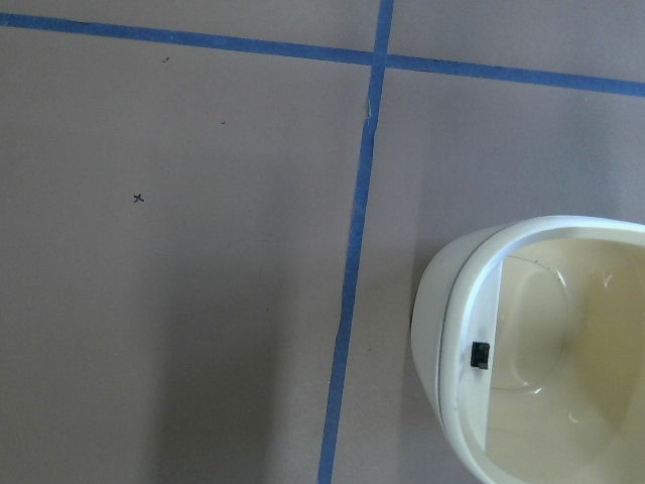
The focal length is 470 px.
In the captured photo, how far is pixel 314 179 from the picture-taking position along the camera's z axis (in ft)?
1.14

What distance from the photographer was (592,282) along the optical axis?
0.32 metres

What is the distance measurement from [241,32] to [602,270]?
0.998 feet

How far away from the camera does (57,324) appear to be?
351 mm

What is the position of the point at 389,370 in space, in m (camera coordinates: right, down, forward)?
(0.049, 0.096, 0.345)

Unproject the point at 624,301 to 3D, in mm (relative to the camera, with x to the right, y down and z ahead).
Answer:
(186, 38, 287)

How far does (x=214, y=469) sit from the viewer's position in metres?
0.35

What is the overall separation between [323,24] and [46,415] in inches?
14.18

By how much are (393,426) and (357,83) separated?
255 millimetres

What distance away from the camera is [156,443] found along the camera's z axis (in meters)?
0.35

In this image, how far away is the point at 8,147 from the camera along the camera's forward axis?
35.3cm

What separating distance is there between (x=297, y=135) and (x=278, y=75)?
0.05 m

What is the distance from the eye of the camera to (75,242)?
1.153 feet

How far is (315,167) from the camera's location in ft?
1.14

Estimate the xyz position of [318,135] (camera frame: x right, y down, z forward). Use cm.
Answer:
(-0.4, -7.8, 34.7)

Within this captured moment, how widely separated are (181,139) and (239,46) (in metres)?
0.08

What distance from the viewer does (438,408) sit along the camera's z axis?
21.8 cm

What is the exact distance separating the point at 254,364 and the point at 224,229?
10.3cm
